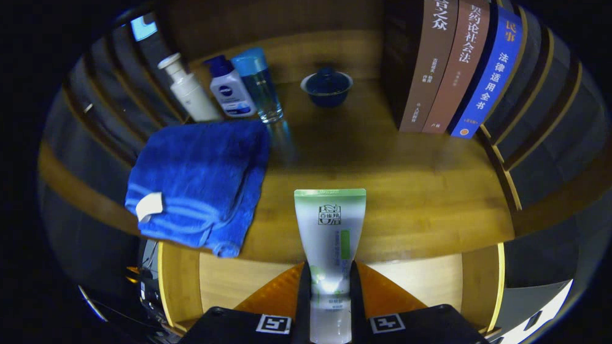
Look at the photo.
Which has more distance from the camera: the towel @ (198, 186) or the open drawer @ (425, 280)? Use a full sentence.
As for the open drawer @ (425, 280) and the towel @ (198, 186), the farther away is the open drawer.
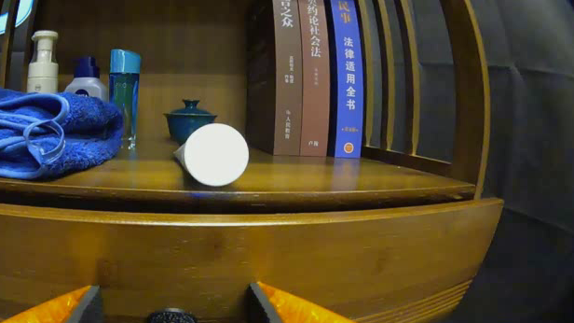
Which has more distance from the camera: the white cylinder @ (214, 154) or the teal lidded cup @ (189, 120)? Use a full sentence.
As for the teal lidded cup @ (189, 120) and the white cylinder @ (214, 154), the farther away is the teal lidded cup.
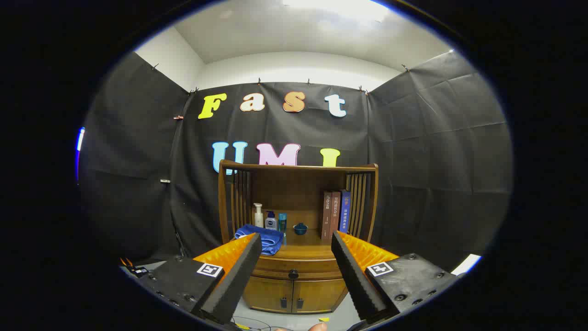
Which has more distance from the camera: the folded blue towel @ (274, 240) or the drawer @ (298, 266)? Use a full sentence.
As for the drawer @ (298, 266) and the folded blue towel @ (274, 240), the farther away is the folded blue towel.
